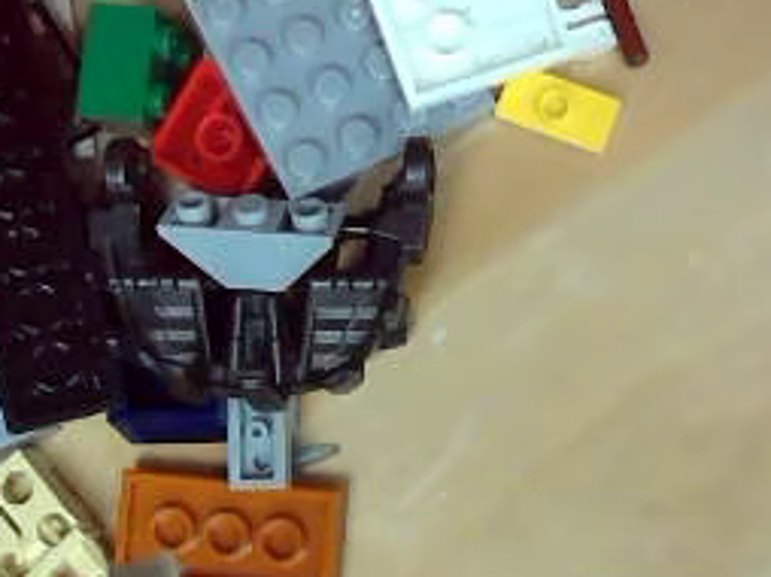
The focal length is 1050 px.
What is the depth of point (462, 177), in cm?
20.4
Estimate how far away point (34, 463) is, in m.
0.20
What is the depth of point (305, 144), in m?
0.19
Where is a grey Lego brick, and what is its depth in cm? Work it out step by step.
Position in the image: (292, 40)
Edge pixels: (237, 100), (380, 40)
Apparent size = √((380 - 237)² + (100 - 40)²) = 155 px
Actual size ≈ 2.8 cm
Depth = focal length · actual size / apparent size = 1050 · 2.8 / 155 = 19.0 cm
